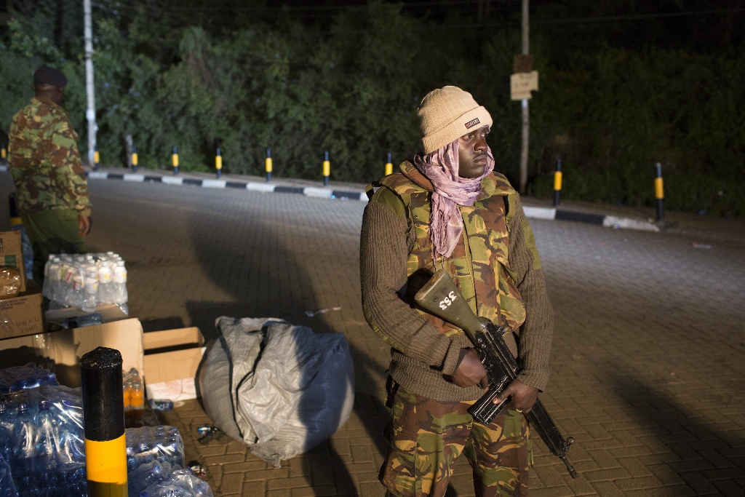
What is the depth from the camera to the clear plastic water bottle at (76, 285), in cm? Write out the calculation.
Edge pixels: (76, 268), (74, 306)
Physical size parallel to the image plane: about 26.8 cm
Apparent size = sqrt((76 - 74)^2 + (306 - 268)^2) = 38 px
Focal length: about 700 px
Distance = focal length * physical size / apparent size = 700 * 26.8 / 38 = 493.7 cm
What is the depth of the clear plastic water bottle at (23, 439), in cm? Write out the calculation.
Edge pixels: (26, 402), (22, 476)
Physical size parallel to the image plane: about 29.4 cm
Apparent size = sqrt((26 - 22)^2 + (476 - 402)^2) = 74 px
Distance = focal length * physical size / apparent size = 700 * 29.4 / 74 = 278.1 cm
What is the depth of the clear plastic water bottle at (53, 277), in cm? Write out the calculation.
Edge pixels: (54, 254), (49, 299)
Physical size parallel to the image plane: about 31.9 cm
Apparent size = sqrt((54 - 49)^2 + (299 - 254)^2) = 45 px
Distance = focal length * physical size / apparent size = 700 * 31.9 / 45 = 496.2 cm
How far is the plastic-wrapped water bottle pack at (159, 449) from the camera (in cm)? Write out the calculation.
Edge pixels: (126, 448), (183, 448)
Physical size parallel to the image plane: about 26.9 cm
Apparent size = 183 - 126 = 57 px
Distance = focal length * physical size / apparent size = 700 * 26.9 / 57 = 330.4 cm
